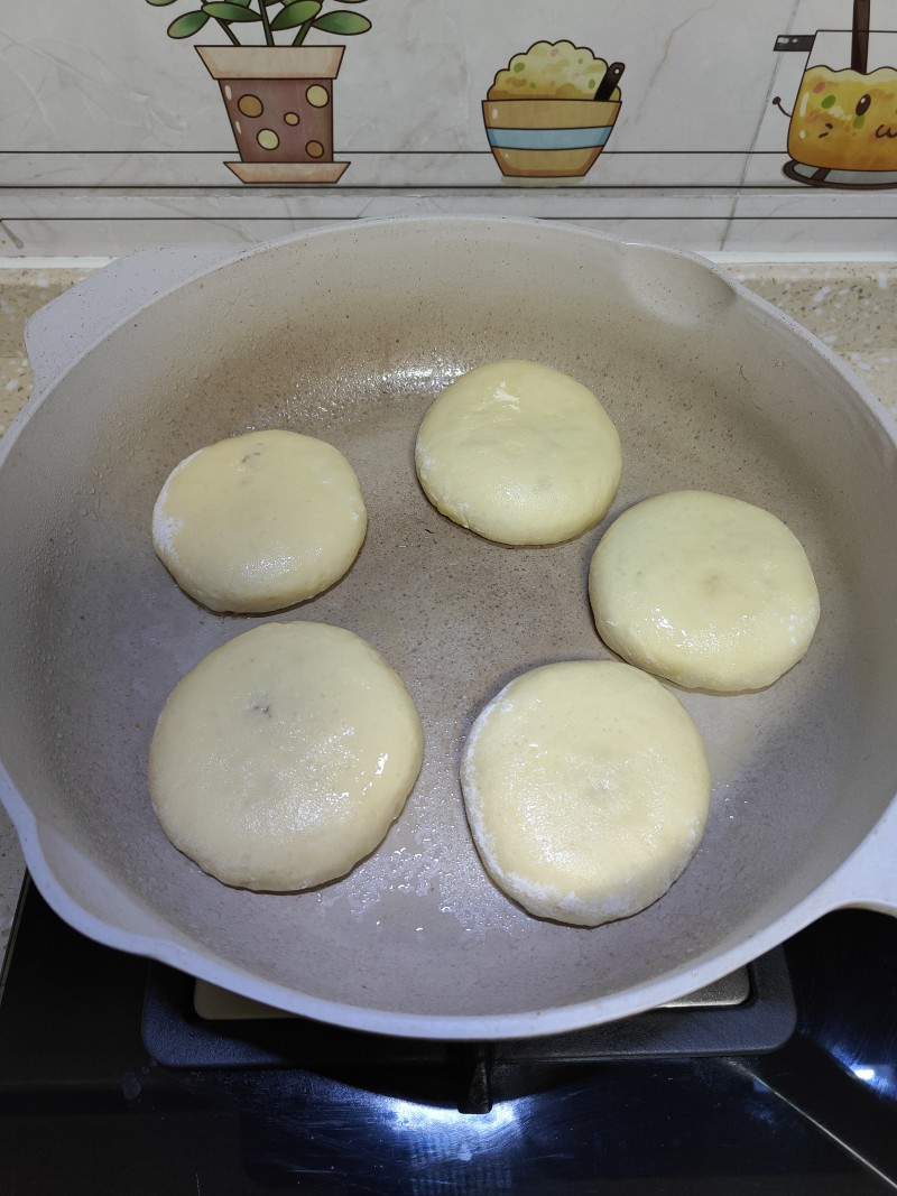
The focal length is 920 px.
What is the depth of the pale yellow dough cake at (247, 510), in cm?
33.6
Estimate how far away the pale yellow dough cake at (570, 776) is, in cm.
29.4
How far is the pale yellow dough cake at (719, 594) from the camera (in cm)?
32.6
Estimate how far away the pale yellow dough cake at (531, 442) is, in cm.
35.0
